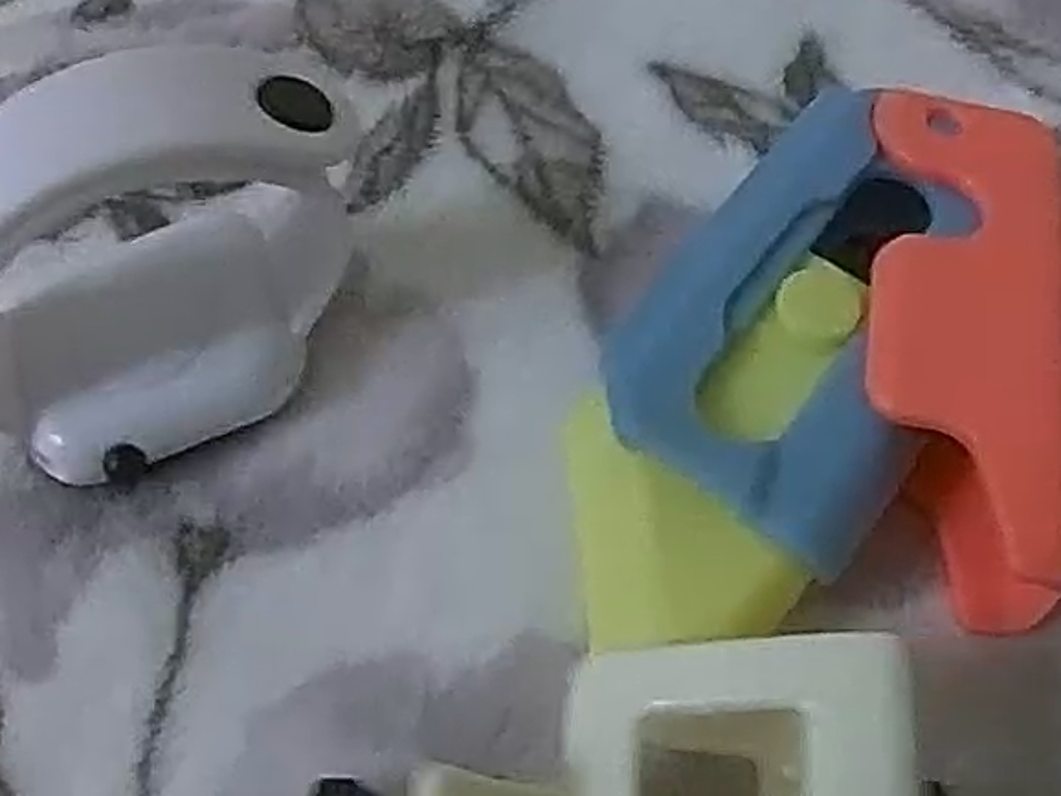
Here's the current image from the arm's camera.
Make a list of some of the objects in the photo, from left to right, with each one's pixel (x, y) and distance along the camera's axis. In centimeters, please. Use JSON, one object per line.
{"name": "yellow plastic toy", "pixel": [661, 560], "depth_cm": 12.5}
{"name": "blue plastic toy", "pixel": [815, 490], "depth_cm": 12.6}

